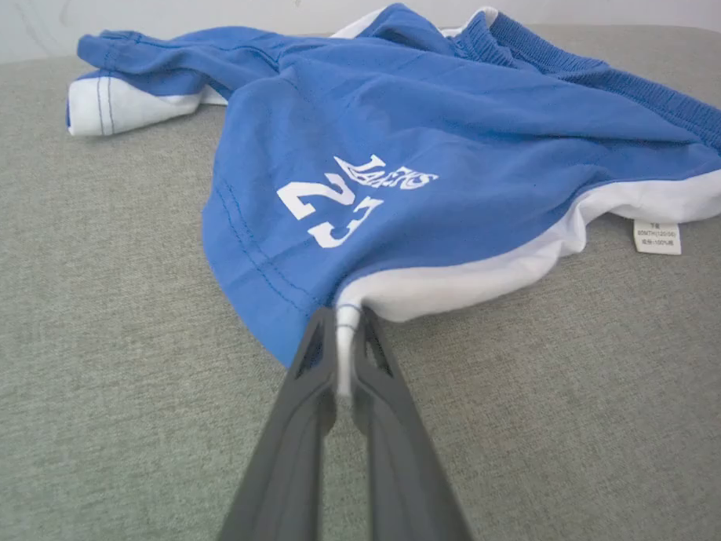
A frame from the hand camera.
1. depth of the surface at (25,181)
(Unit: millimetres) Digits only.
187
2. Which is nearer to the camera, would you say: the shorts at (454,123) or the surface at (107,286)?
surface at (107,286)
3. What's the z-distance of the surface at (419,290) from the camera (millimetres)? Digits only.
121
4. distance camera the surface at (157,511)
(Unit: millimetres) Digits only.
117
5. What is the range offset of the surface at (78,235) behind the surface at (129,399) (millimetres)? Digits only.
36
6. How far off is the surface at (489,110) from whoever took this picture (millimetres)? Digits only.
192
7. How far is the surface at (25,181) located from the shorts at (454,123) (millimetres)? Digits only.
215
